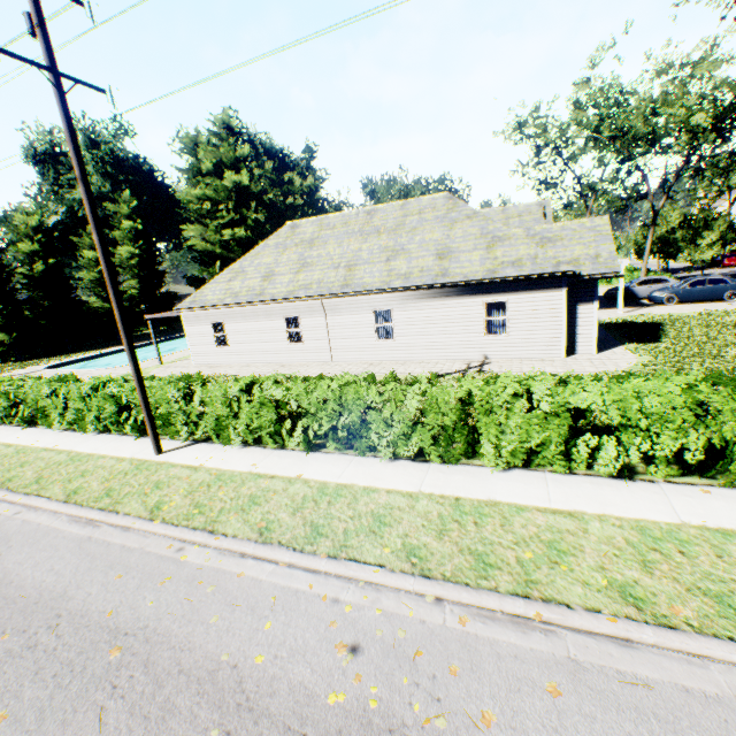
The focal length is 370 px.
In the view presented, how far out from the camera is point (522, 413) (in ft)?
22.9

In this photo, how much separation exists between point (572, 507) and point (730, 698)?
9.00 feet

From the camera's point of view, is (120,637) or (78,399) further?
(78,399)

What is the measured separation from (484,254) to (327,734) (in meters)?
15.8

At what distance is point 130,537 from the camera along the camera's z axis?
679 centimetres

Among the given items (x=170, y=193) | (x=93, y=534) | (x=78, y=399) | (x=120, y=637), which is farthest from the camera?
(x=170, y=193)

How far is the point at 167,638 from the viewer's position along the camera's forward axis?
4680 millimetres

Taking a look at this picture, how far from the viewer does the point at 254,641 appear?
4.52 m

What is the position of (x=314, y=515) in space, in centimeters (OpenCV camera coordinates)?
(-96, 265, 661)

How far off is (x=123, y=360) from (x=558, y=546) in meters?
39.0

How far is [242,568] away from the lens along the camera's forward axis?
572cm

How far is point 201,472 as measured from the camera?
8695mm

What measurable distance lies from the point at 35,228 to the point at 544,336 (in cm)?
4536

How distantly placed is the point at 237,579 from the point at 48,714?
7.29 feet

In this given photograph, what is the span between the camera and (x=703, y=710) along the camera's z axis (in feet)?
11.1

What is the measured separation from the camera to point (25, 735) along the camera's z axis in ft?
12.4

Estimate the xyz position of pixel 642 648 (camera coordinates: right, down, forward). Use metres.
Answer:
(2.94, 3.01, 3.95)

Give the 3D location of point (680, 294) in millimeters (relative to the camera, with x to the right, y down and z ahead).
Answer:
(19845, -4642, 23391)

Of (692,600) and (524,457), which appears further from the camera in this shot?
(524,457)

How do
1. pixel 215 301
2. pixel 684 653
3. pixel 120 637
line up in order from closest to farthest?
pixel 684 653
pixel 120 637
pixel 215 301

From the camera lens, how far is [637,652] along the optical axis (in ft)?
12.8

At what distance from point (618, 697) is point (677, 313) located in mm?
24324

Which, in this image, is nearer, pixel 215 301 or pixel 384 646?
pixel 384 646
